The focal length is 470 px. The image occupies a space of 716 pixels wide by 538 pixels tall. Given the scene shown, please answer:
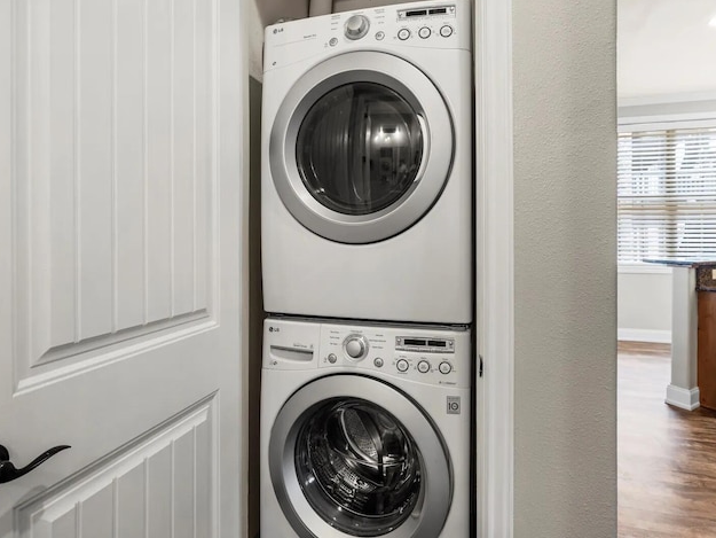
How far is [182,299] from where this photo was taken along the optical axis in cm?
104

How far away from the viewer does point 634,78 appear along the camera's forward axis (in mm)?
4580

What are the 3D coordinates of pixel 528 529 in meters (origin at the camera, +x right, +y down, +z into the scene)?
(0.36, 0.55, 1.00)

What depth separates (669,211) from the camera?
16.9 ft

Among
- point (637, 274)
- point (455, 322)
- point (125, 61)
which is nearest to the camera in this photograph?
point (125, 61)

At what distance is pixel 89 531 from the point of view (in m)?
0.80

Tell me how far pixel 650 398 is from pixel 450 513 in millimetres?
2879

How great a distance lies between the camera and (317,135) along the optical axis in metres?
1.40

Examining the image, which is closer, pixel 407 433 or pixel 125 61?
pixel 125 61

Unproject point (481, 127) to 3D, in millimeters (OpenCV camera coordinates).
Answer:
(279, -318, 1063)

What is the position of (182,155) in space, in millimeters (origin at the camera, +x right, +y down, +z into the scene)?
(-384, -249, 1033)

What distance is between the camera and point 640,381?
3811mm

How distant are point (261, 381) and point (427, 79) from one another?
3.29 ft

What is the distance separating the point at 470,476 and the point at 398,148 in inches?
36.2

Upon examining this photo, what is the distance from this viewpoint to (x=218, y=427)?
46.9 inches

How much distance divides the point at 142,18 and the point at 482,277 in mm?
873

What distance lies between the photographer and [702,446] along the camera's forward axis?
263cm

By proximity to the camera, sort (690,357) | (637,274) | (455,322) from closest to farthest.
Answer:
(455,322), (690,357), (637,274)

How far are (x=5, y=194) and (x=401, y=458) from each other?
1177 millimetres

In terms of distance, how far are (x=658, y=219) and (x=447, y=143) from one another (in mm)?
4997

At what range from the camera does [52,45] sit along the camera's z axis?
0.72 meters

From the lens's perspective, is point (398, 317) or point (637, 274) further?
point (637, 274)

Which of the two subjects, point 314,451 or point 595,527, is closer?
point 595,527
